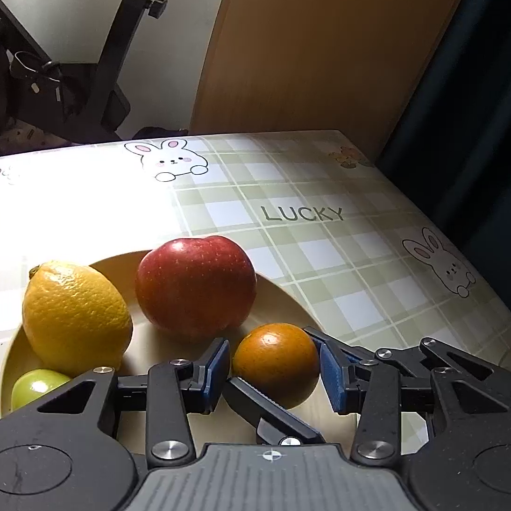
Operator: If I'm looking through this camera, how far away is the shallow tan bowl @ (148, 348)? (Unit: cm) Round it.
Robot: 19 cm
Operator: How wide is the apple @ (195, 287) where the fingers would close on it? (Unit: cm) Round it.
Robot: 7 cm
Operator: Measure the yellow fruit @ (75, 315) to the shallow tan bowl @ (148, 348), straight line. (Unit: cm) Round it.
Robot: 6 cm
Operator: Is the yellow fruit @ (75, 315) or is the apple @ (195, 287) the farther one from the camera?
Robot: The apple
